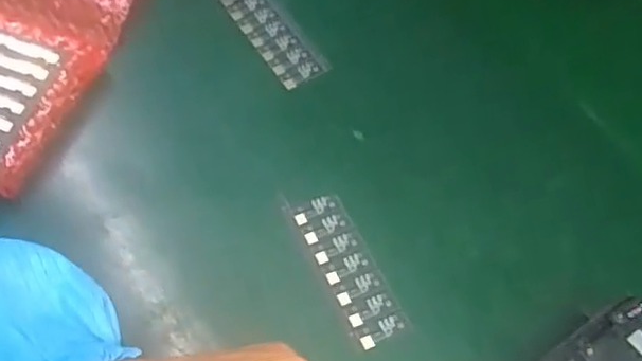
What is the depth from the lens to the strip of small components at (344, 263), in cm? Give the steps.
Opposite edges: (306, 200), (385, 342)
Physical size across the view ≈ 8.0 cm
Size in pixels = sqrt((385 - 306)^2 + (342 - 200)^2) = 162 px
Focal length ≈ 660 px
Distance = focal length * physical size / size in pixels = 660 * 8.0 / 162 = 32.6 cm
